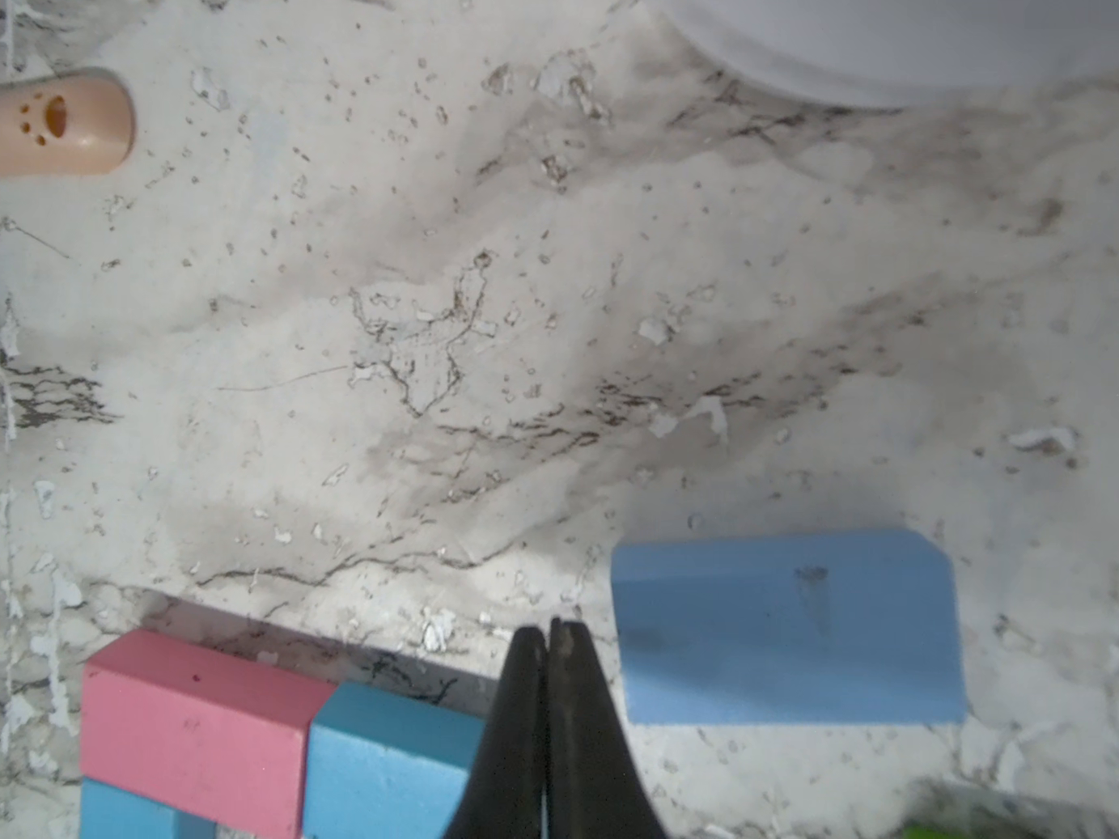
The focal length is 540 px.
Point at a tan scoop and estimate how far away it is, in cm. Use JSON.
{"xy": [32, 129], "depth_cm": 13.0}
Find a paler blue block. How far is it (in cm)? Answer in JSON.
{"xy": [108, 807], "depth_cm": 13.5}
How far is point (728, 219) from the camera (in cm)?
11.1
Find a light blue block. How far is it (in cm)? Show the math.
Pixel: (787, 628)
Endpoints: (620, 643), (957, 623)
Size in the image = √((957 - 620)² + (643 - 623)²) = 338 px
Physical size ≈ 5.9 cm
Distance from the camera = focal length · physical size / size in the image = 540 · 5.9 / 338 = 9.4 cm
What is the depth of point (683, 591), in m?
0.104
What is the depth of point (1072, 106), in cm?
9.9
